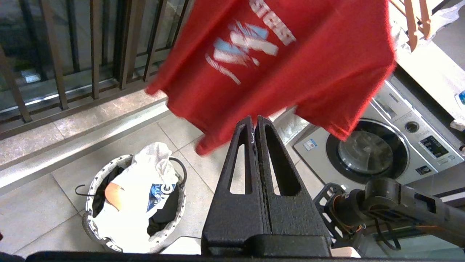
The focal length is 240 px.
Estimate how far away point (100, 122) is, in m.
0.98
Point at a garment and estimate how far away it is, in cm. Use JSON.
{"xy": [269, 55], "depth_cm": 51.1}
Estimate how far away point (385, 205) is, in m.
0.48
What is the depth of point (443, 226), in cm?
43.3
